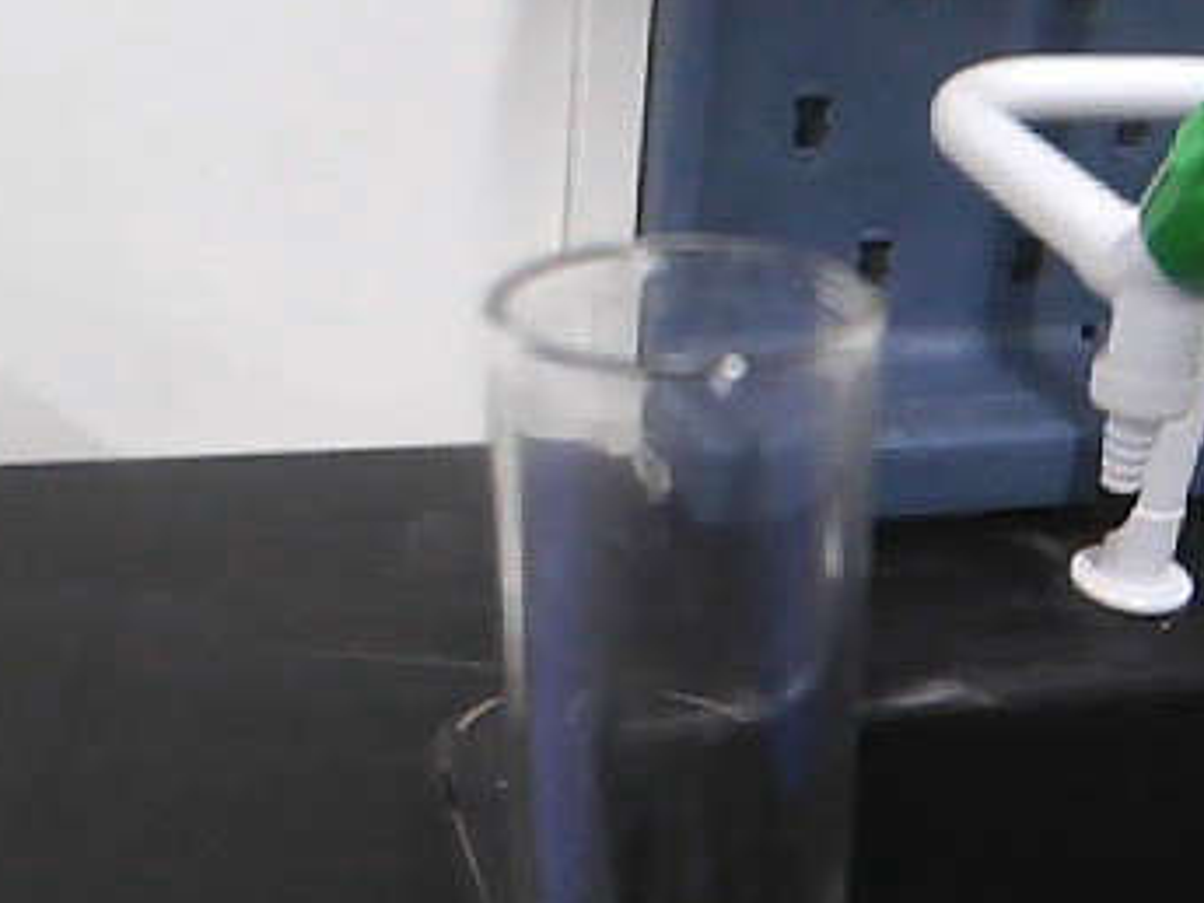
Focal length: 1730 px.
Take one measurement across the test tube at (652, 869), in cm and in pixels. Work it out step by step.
Actual size ≈ 1.8 cm
Edges: (516, 869), (845, 869)
Apparent size = 845 - 516 = 329 px
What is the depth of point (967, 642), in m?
0.600
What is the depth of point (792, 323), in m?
0.087
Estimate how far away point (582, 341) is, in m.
0.087
